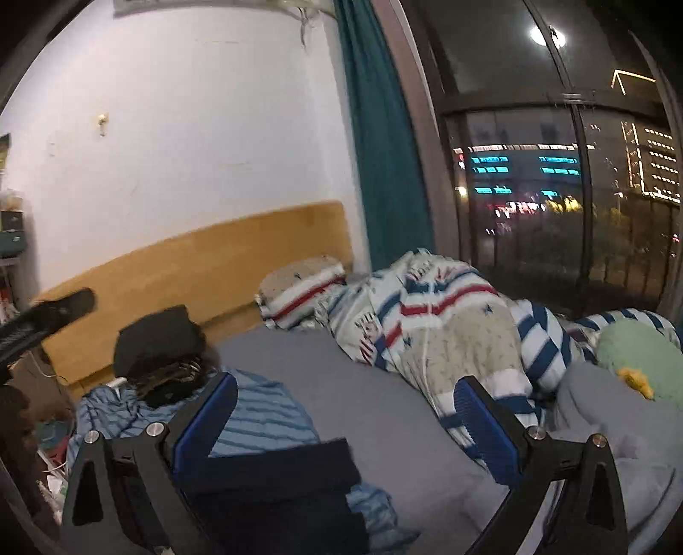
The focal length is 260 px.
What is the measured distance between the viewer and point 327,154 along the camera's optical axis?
89.6cm

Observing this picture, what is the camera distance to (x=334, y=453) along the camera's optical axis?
0.413m

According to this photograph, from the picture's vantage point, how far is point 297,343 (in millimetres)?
804

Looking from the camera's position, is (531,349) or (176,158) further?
(176,158)

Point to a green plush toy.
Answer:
(636, 354)

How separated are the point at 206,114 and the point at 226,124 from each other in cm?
8.4

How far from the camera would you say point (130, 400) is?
0.574 meters

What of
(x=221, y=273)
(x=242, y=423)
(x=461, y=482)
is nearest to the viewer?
(x=461, y=482)

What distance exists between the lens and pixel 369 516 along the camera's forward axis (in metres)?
0.296

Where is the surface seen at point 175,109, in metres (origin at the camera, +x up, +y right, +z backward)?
(0.605, -0.531, -0.555)

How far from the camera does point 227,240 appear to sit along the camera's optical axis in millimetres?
724

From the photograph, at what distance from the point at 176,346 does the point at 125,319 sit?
10.95 inches

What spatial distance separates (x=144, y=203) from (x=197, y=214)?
18.4cm

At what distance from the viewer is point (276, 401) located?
564 mm

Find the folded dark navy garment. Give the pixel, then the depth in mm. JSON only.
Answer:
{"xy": [273, 491], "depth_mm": 339}

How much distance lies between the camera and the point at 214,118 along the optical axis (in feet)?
2.096

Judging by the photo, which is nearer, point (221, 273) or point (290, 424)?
point (290, 424)

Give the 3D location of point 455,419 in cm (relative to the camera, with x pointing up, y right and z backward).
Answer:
(-22.3, 21.2, -41.5)

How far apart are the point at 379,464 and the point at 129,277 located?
79.0 cm
